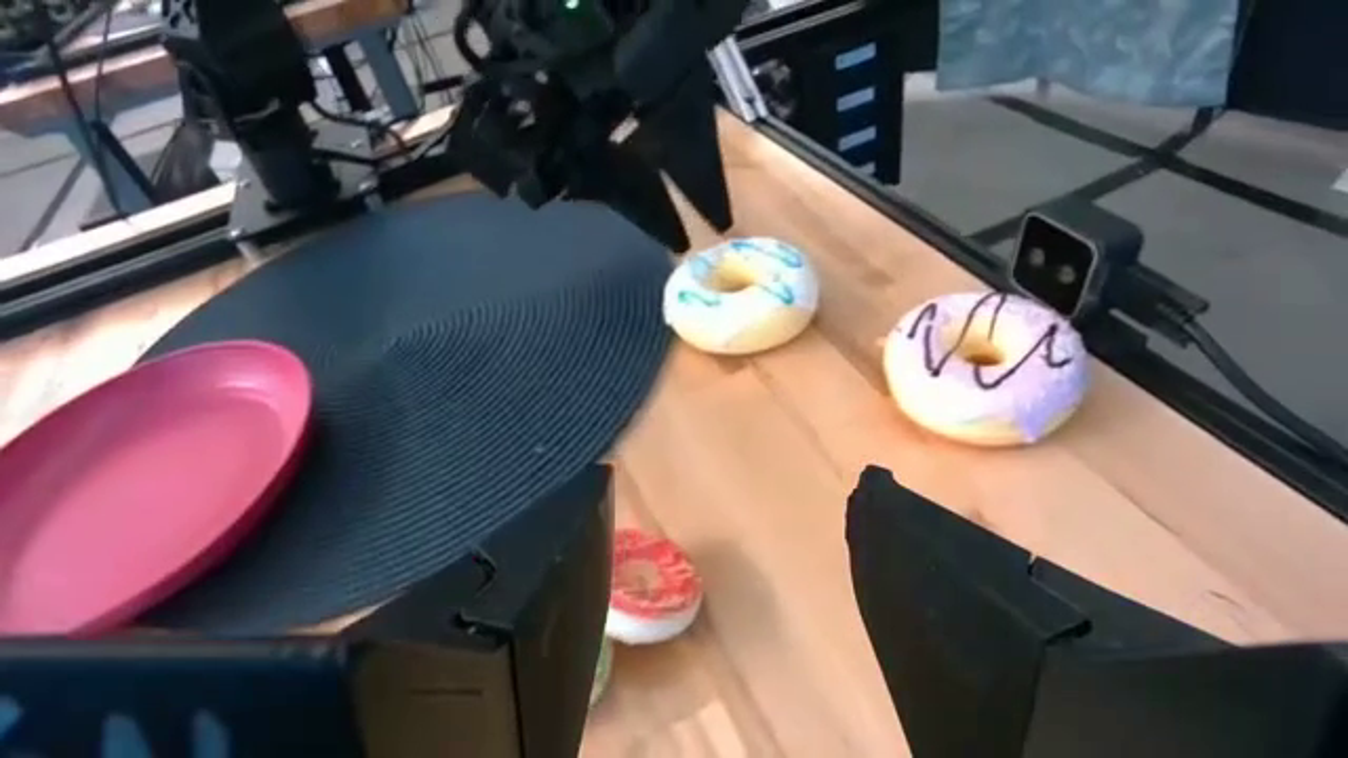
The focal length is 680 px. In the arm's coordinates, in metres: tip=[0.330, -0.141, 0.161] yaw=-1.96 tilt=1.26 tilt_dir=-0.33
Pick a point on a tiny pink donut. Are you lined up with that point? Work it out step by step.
Tiny pink donut: at (643, 586)
Going straight down, the gripper lands: below the image
Offset right in the image ≈ -0.049 m
Offset up in the image ≈ 0.077 m
Image right, in the arm's axes = (cos(yaw), sin(yaw)) = (cos(-1.96), sin(-1.96)) = (-0.379, -0.925)
Image up, in the arm's axes = (-sin(yaw), cos(yaw)) = (0.925, -0.379)
Move = offset right * image right + offset up * image up = -0.049 * (-0.379, -0.925) + 0.077 * (0.925, -0.379) = (0.090, 0.016) m
New position = tip + move = (0.330, -0.141) + (0.090, 0.016) = (0.420, -0.125) m
Distance to move = sqrt(0.090^2 + 0.016^2) = 0.091 m
Lined up (within 0.02 m)? 0.091 >= 0.02, so no
